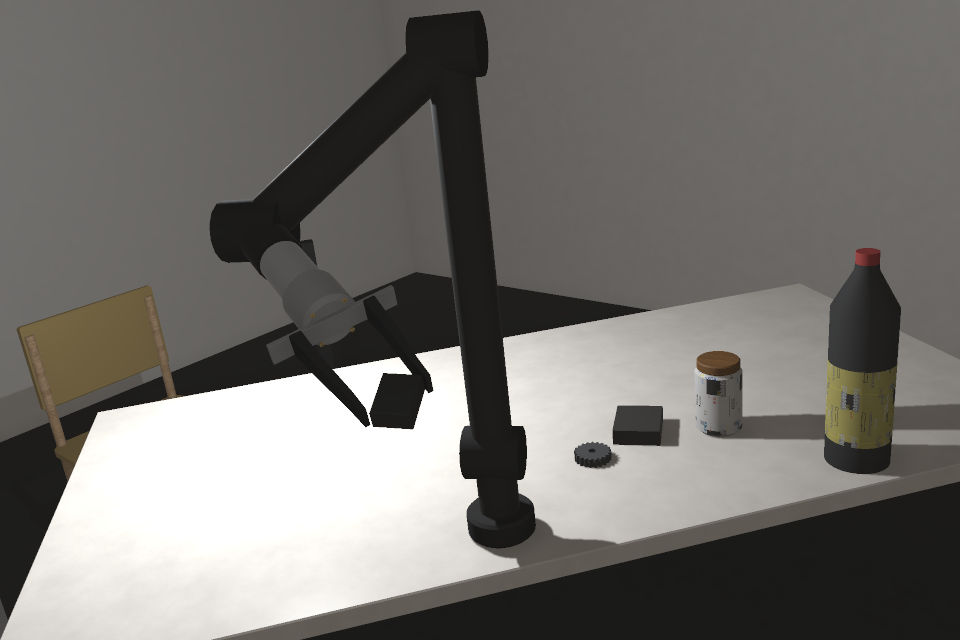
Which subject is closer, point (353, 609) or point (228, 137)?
point (353, 609)

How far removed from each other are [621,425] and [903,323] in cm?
283.7

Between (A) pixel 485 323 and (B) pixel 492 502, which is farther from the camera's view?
(B) pixel 492 502

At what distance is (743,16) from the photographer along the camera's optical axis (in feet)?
12.18

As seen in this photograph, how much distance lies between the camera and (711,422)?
1331mm

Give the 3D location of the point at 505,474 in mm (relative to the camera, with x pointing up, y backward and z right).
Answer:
(-197, -1095, 32)

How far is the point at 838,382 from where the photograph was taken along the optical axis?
1179 mm

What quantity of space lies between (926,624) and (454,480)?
157.1 cm

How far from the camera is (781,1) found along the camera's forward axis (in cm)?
358.9

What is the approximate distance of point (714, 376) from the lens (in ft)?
4.28

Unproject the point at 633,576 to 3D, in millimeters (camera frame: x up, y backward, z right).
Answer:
(-742, -2490, 444)

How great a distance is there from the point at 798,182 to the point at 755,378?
2548mm

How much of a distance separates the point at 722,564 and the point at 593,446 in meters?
1.39

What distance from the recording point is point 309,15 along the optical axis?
4694mm

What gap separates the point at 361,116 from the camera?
925 mm

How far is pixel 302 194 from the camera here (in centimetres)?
93.7

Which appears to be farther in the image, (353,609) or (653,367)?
(653,367)
